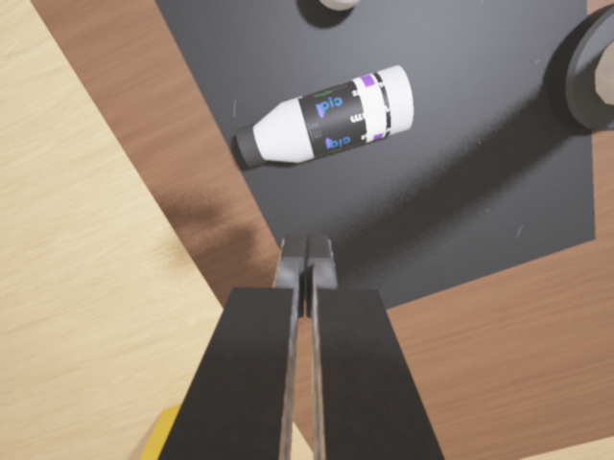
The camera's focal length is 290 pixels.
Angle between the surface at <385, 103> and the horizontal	4°
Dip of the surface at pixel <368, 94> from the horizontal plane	27°
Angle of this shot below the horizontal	68°
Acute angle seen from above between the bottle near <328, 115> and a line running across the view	16°
